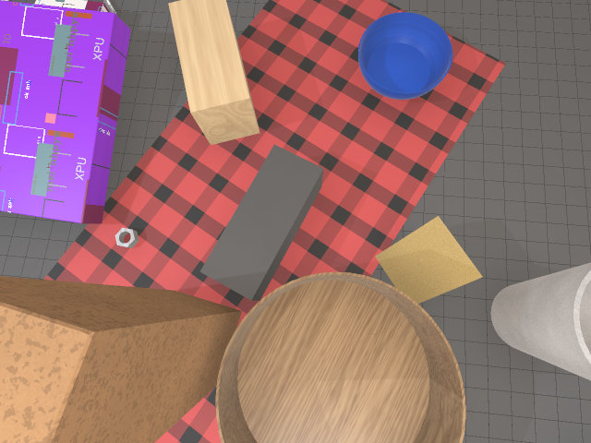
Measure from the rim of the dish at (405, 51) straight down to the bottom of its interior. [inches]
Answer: 1.0
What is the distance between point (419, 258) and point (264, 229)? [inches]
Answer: 4.8
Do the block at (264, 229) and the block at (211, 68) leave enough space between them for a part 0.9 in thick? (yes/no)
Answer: yes
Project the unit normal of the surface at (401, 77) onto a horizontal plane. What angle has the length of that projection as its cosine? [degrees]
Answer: 90
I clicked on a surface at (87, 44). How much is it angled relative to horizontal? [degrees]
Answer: 12
